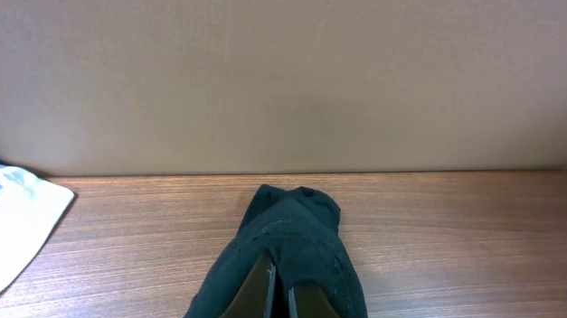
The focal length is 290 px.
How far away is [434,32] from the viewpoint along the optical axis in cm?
30.0

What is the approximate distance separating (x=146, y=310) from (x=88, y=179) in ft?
0.735

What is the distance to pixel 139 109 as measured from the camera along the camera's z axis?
0.348 meters

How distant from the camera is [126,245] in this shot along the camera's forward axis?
406 millimetres

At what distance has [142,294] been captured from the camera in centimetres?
37.4

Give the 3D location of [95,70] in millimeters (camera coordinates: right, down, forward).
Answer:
(-189, -89, 293)

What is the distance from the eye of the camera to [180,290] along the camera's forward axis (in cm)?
38.4

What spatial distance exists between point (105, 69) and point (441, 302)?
1.758 ft

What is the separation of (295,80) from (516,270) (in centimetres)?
49.7

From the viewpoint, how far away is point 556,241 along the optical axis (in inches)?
21.26

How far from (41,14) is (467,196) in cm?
67.5

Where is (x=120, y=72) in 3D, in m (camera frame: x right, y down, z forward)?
(-0.166, -0.088, 0.299)

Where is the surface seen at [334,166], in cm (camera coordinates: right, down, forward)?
(9.0, 1.4, 52.4)

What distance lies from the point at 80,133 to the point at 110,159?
0.064 m

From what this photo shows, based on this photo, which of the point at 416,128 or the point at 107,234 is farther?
the point at 416,128

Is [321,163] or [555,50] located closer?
[555,50]

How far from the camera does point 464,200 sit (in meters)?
0.560

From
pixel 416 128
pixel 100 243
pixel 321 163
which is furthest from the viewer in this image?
pixel 321 163

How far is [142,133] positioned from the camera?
38.4cm

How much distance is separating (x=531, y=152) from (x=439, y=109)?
0.313m

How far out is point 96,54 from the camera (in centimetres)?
27.8

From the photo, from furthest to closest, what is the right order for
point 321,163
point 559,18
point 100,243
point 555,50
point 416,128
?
point 321,163 → point 416,128 → point 100,243 → point 555,50 → point 559,18
